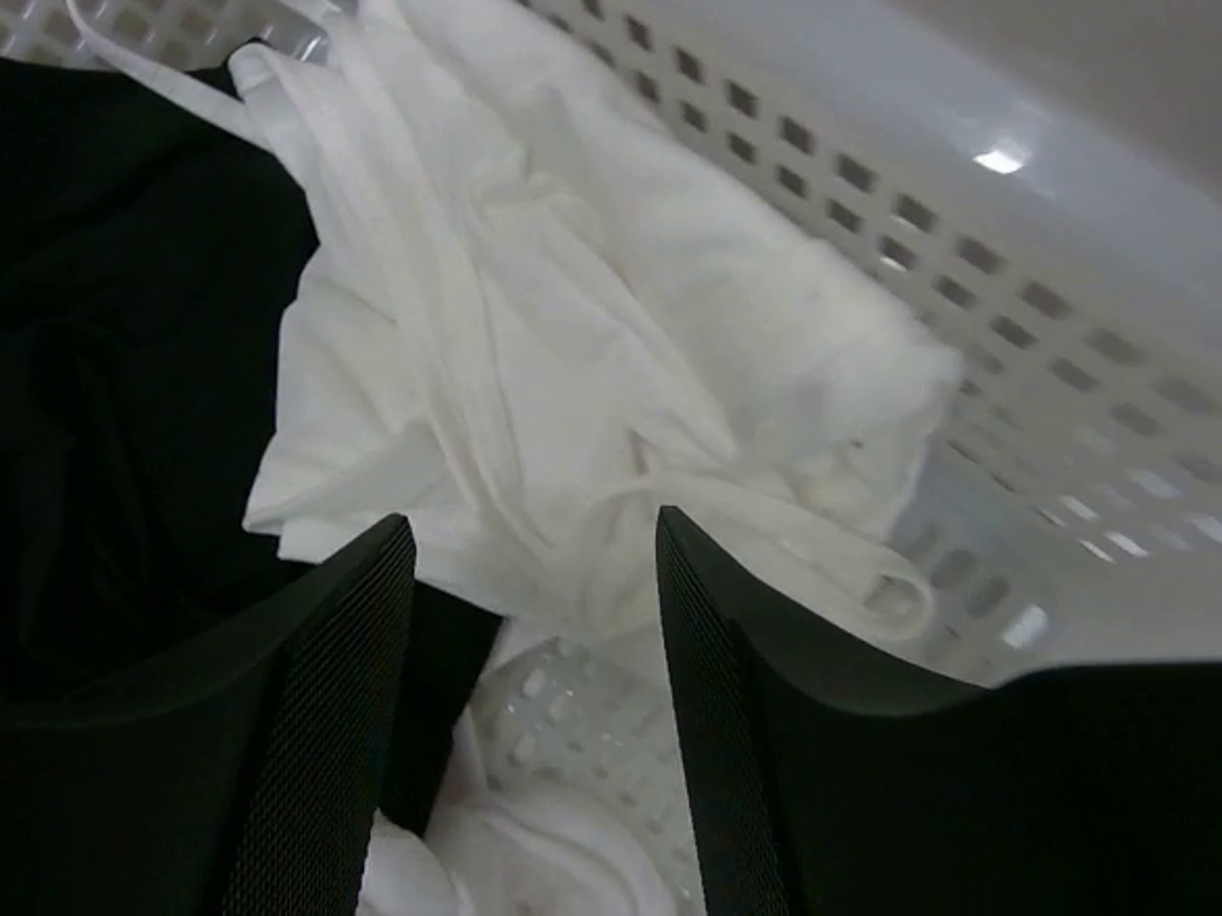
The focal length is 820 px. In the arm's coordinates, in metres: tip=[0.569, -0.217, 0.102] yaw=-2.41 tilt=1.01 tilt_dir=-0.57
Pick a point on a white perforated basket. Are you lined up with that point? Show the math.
White perforated basket: at (892, 144)
Where the gripper would land, going straight down: (599, 522)
Gap right in the picture ≈ 0.063 m
Gap up in the picture ≈ 0.059 m
Picture right, in the arm's axes = (cos(yaw), sin(yaw)) = (cos(-2.41), sin(-2.41)) = (-0.744, -0.668)
Picture up, in the arm's axes = (-sin(yaw), cos(yaw)) = (0.668, -0.744)
Move = gap right × picture right + gap up × picture up = 0.063 × (-0.744, -0.668) + 0.059 × (0.668, -0.744) = (-0.007, -0.086) m
Goal = tip + move = (0.569, -0.217) + (-0.007, -0.086) = (0.562, -0.303) m
Length of the move = √((-0.007)² + (-0.086)²) = 0.086 m
Lined up (within 0.02 m)? 0.086 ≥ 0.02, so no
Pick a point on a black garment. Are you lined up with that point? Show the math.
Black garment: at (75, 334)
Where the gripper would land, going straight down: (599, 522)
Gap right in the picture ≈ -0.119 m
Gap up in the picture ≈ 0.046 m
Picture right, in the arm's axes = (cos(yaw), sin(yaw)) = (cos(-2.41), sin(-2.41)) = (-0.744, -0.668)
Picture up, in the arm's axes = (-sin(yaw), cos(yaw)) = (0.668, -0.744)
Move = gap right × picture right + gap up × picture up = -0.119 × (-0.744, -0.668) + 0.046 × (0.668, -0.744) = (0.119, 0.045) m
Goal = tip + move = (0.569, -0.217) + (0.119, 0.045) = (0.688, -0.172) m
Length of the move = √(0.119² + 0.045²) = 0.127 m
Lined up (within 0.02 m)? 0.127 ≥ 0.02, so no
